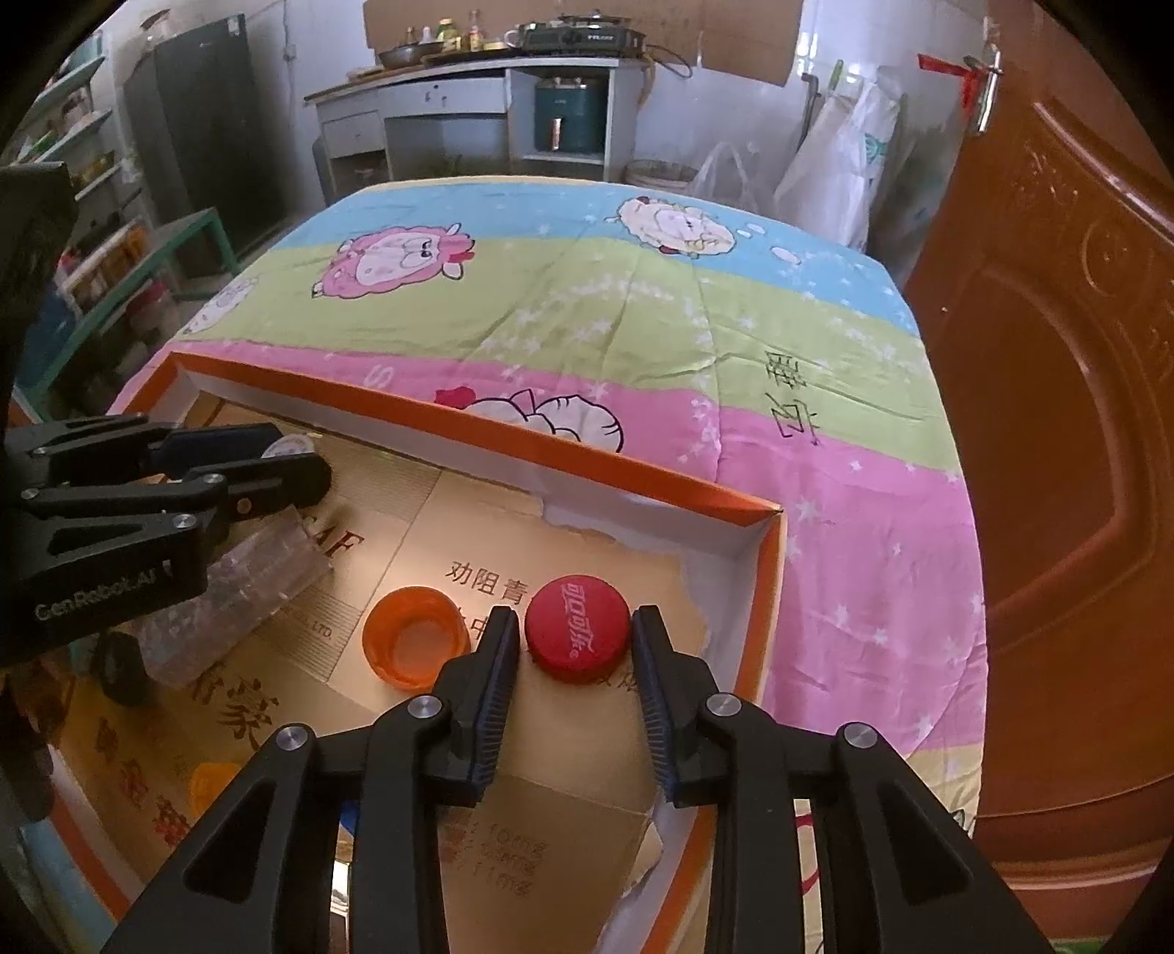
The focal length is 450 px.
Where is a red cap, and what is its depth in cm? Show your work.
Position in the image: (578, 630)
Edge pixels: (574, 684), (579, 574)
Size in the image = sqrt((579 - 574)**2 + (684 - 574)**2) = 110 px
Real size ~ 3.0 cm
Depth = focal length * real size / size in the image = 450 * 3.0 / 110 = 12.3 cm
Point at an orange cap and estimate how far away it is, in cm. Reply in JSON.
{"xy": [414, 645], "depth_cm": 12.1}
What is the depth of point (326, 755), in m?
0.066
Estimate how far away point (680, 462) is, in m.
0.167
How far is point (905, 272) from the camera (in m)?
0.867
